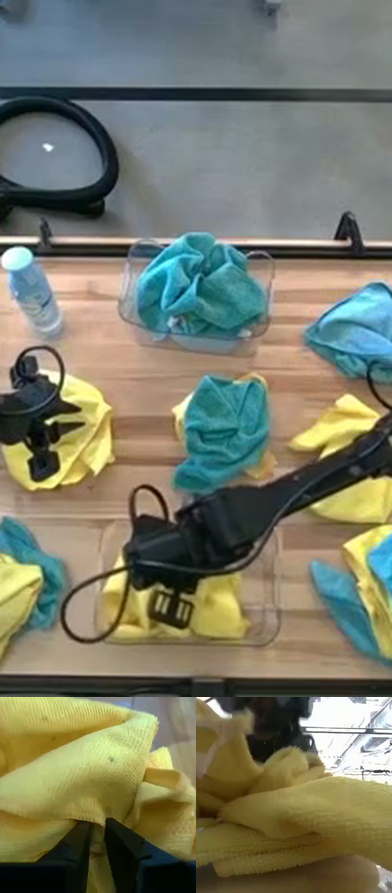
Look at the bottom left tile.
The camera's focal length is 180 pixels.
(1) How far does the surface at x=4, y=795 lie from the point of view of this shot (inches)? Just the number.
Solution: 3.5
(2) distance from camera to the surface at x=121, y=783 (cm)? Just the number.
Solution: 10.3
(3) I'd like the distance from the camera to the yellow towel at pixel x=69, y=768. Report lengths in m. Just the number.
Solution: 0.093
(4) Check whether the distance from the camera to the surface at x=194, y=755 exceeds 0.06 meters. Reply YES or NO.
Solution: YES
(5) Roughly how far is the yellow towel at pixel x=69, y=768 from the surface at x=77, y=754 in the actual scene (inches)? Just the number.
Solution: 0.4
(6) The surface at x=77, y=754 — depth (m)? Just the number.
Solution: 0.096
